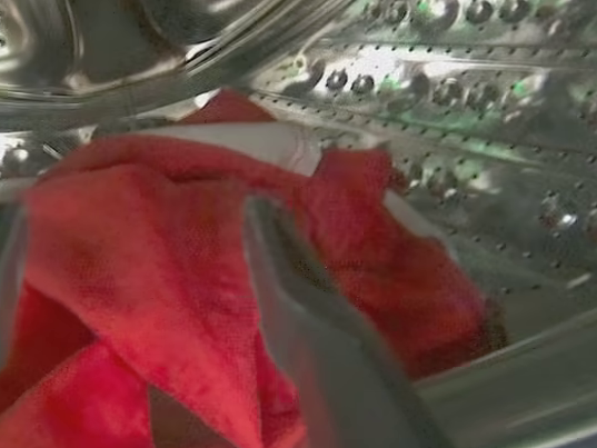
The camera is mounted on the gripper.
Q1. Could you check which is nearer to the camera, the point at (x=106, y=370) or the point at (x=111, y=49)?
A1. The point at (x=106, y=370).

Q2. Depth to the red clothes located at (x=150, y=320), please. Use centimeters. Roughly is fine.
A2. About 14 cm.

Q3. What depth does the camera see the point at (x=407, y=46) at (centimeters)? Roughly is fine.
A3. About 34 cm.

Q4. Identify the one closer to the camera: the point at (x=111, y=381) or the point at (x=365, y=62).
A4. The point at (x=111, y=381).

